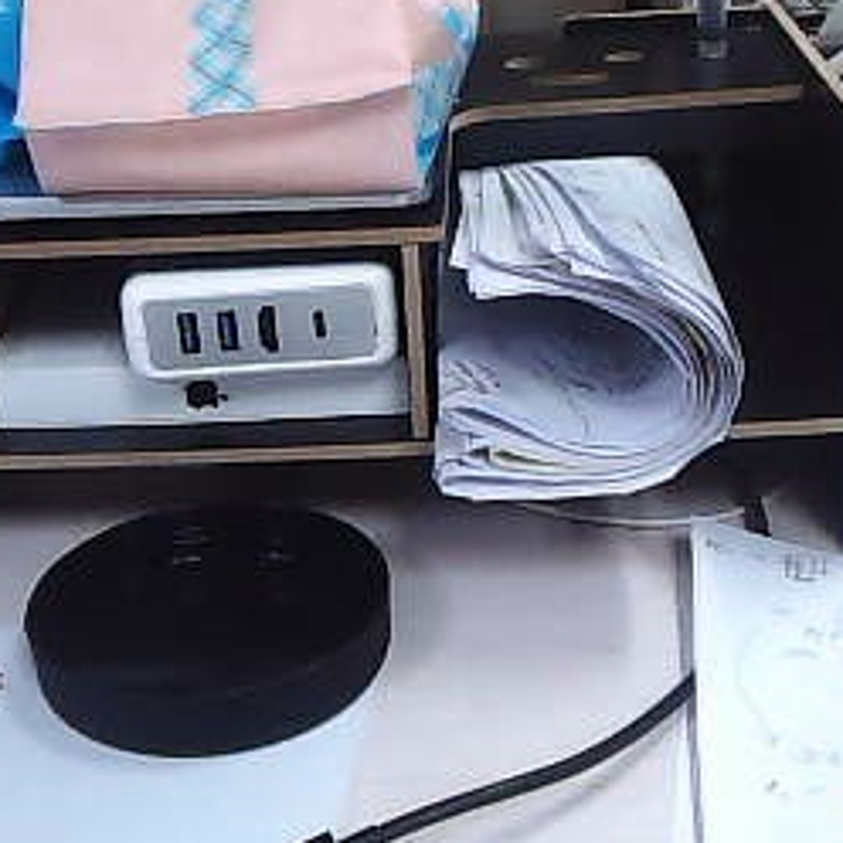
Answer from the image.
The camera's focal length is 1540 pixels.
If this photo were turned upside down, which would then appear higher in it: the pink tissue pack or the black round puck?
The black round puck.

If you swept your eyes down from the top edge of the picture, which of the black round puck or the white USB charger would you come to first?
The white USB charger.

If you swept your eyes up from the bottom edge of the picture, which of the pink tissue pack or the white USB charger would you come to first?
The white USB charger.

